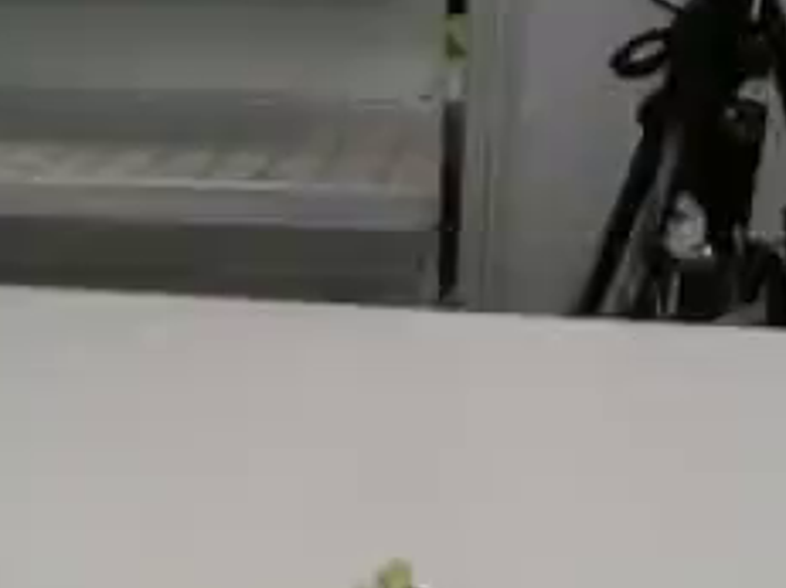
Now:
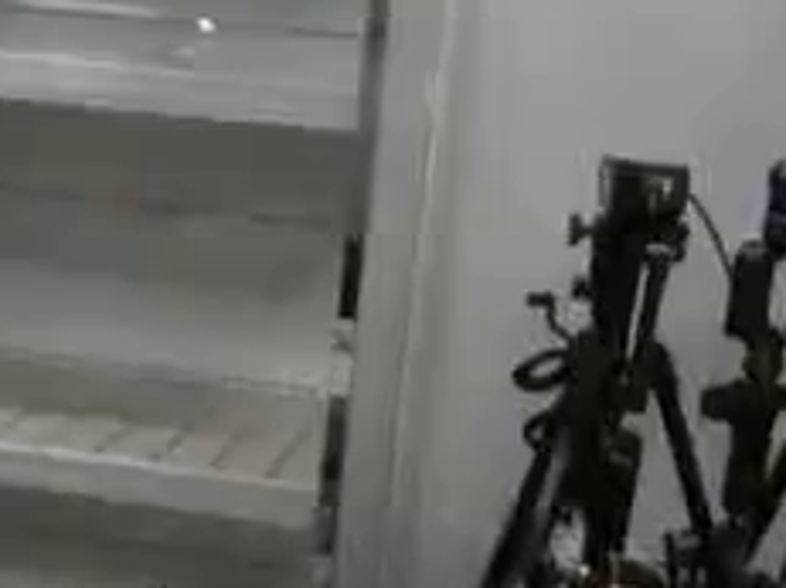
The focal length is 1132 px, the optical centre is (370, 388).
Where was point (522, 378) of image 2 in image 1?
[621, 66]
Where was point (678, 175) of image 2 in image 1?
out of view
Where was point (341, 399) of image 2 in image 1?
[456, 103]
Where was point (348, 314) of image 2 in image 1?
[458, 9]
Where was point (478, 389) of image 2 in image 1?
[569, 85]
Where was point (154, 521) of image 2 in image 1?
[253, 253]
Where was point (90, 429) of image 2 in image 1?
[186, 160]
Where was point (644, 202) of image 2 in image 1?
out of view
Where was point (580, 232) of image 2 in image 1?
out of view
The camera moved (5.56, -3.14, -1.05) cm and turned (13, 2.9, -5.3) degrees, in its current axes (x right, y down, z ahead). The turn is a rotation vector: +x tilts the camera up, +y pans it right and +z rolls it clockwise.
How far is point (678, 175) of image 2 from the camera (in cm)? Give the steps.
Match in image 1: out of view, so can't triangulate
Depth by eye: about 99.4 cm
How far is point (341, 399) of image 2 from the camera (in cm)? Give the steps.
Match in image 1: (456, 103)
Lens distortion: small
Without the rotation = (456, 103) rotated by (-13, -2.9, 5.3) degrees = (410, 372)
Disparity in x = 410 - 341 = 69 px
Pixels from centre = 410 - 370 = 40 px
Depth = (focal length * move right - pixels from centre * move ahead) / disparity = (1132 * 5.56 - 40 * (-1.05)) / 69 = (6293.92 - (-42)) / 69 = 6335.92 / 69 = 91.8 cm
